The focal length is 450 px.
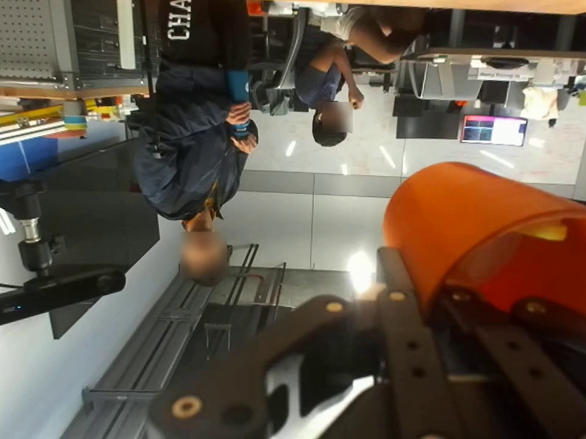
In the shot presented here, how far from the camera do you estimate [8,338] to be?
226.6 cm

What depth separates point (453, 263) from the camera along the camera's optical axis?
120 millimetres

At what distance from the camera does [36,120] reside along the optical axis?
67.41 inches

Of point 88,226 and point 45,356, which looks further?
point 88,226

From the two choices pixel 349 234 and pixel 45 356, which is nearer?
pixel 45 356

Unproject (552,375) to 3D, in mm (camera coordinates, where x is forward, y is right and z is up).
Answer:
(84, 50, -30)

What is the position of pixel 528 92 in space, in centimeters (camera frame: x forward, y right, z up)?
(342.7, 185.6, 99.7)

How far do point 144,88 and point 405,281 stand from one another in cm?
230.1

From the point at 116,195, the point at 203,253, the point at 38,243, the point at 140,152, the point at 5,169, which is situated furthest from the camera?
the point at 116,195

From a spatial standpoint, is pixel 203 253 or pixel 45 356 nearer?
pixel 203 253

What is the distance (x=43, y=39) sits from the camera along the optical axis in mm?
1604

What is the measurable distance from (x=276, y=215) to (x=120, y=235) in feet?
7.004

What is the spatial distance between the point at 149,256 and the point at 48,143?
1628mm

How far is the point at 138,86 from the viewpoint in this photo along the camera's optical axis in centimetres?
215.6

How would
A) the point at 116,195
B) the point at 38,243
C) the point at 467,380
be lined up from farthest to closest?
the point at 116,195, the point at 38,243, the point at 467,380

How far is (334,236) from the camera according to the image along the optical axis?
520.1cm

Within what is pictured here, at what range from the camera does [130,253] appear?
3.496m

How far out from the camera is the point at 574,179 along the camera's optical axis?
4.694m

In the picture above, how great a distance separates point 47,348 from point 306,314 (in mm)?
2919

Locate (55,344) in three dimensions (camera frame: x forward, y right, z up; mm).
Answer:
(2657, -1361, -718)

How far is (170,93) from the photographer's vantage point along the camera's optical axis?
1.591m

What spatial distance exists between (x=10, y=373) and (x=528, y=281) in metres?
2.699

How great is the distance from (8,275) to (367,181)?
11.700ft
